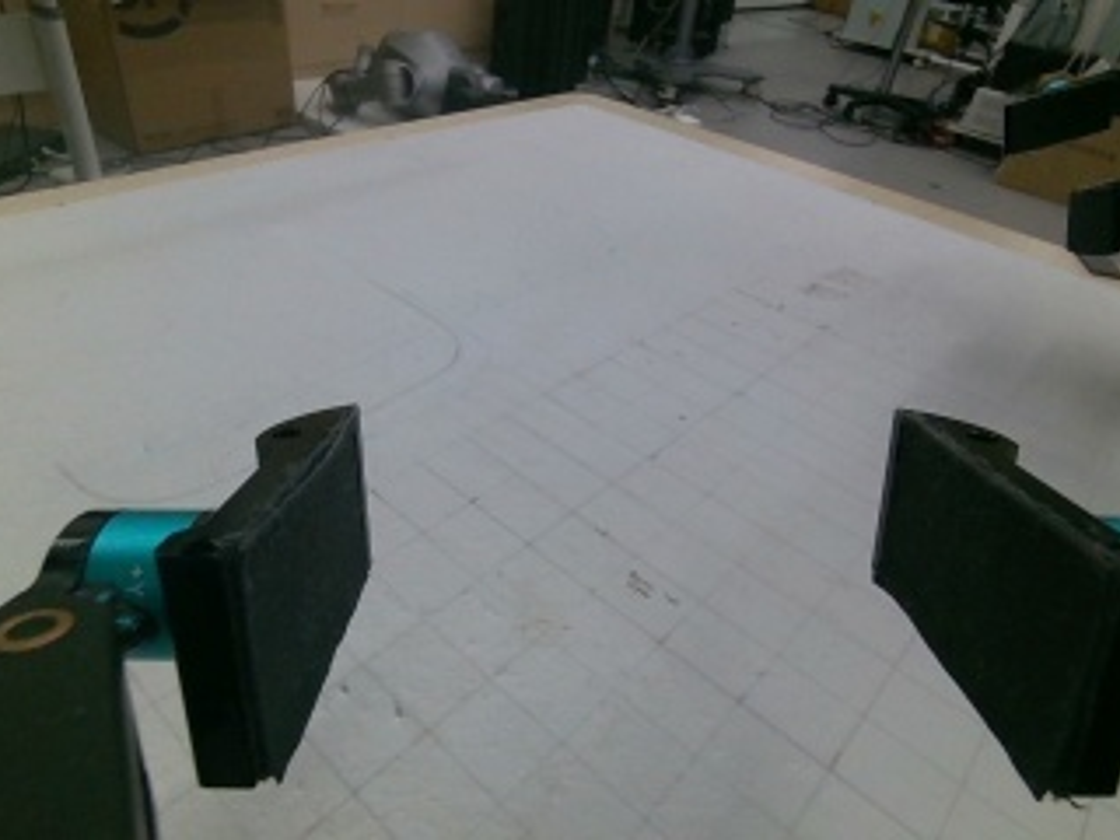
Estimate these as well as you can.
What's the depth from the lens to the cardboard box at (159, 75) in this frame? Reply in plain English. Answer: The depth of the cardboard box at (159, 75) is 208.1 centimeters.
